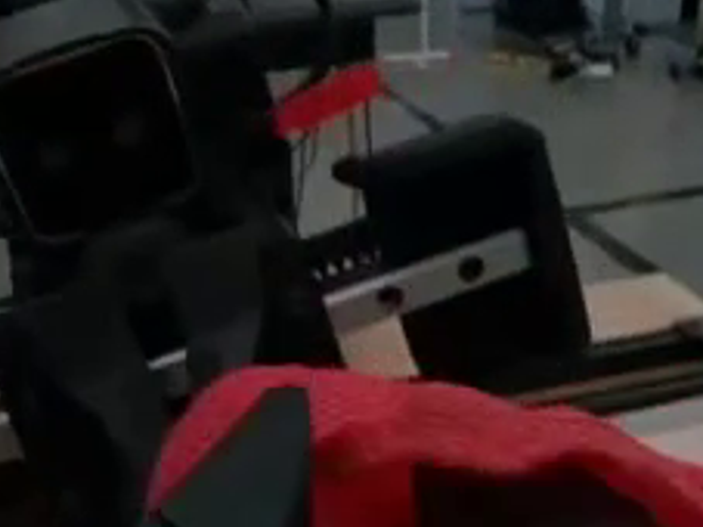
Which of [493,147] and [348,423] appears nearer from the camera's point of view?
[348,423]

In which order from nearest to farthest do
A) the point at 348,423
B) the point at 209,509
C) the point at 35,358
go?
the point at 209,509 < the point at 348,423 < the point at 35,358

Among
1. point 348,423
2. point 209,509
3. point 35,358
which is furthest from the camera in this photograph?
point 35,358

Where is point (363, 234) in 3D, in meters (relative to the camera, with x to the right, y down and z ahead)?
(0.002, -0.007, 0.235)

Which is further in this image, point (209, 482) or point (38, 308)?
point (38, 308)

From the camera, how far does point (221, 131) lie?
0.240m

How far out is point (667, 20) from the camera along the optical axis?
483.5 cm

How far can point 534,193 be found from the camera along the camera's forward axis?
0.761 feet

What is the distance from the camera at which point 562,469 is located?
8.4 centimetres

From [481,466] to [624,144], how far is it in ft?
12.430

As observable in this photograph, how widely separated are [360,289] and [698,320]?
23.28 inches

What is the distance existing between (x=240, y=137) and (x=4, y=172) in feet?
0.186

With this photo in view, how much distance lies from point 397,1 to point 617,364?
0.442 m

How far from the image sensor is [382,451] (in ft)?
0.323

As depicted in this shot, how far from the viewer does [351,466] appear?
0.325 feet

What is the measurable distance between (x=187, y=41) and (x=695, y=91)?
169.27 inches

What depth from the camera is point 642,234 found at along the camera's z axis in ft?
9.798

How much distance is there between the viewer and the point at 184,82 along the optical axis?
0.227m

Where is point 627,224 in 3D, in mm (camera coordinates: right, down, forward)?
(807, -116, 3062)

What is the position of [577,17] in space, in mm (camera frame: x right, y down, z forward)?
(1107, -1223, 5094)

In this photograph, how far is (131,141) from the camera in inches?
8.98

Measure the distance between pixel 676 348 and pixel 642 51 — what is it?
4.344 m

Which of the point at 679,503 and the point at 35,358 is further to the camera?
the point at 35,358
